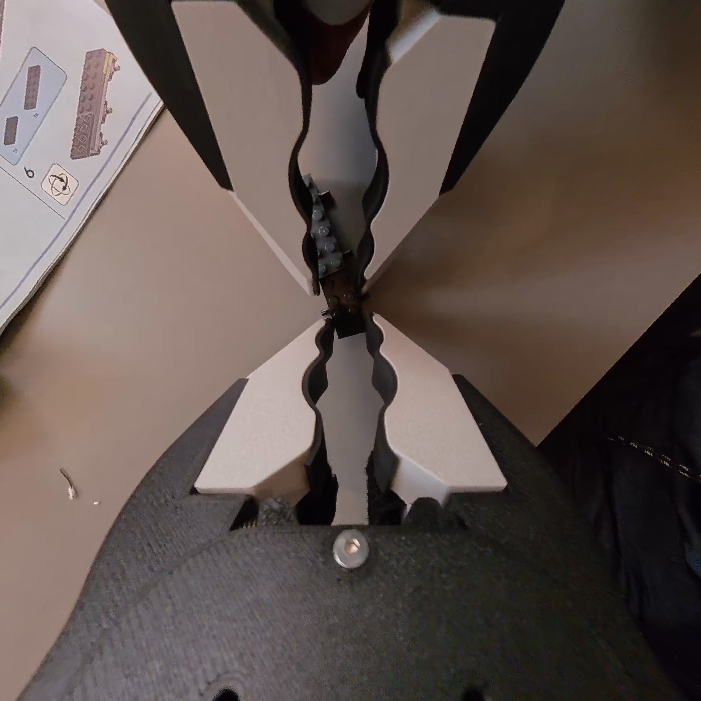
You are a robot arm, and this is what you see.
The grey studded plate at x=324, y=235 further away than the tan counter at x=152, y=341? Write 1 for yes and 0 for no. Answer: 0
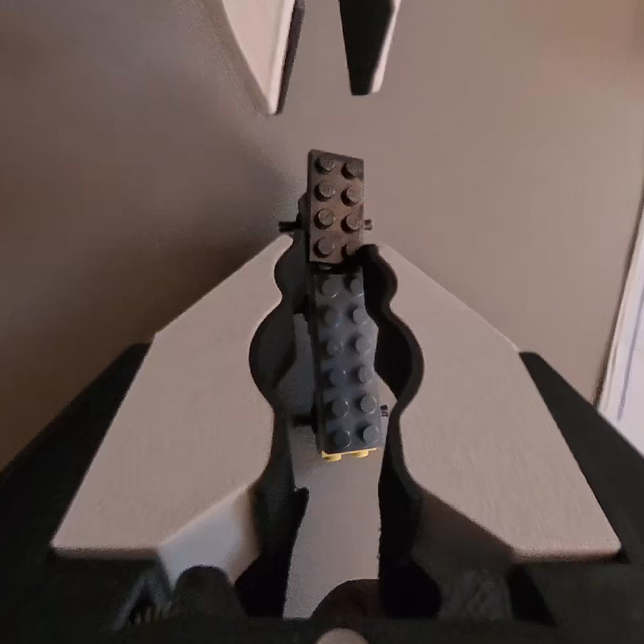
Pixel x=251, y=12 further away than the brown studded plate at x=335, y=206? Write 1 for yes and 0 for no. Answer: 0
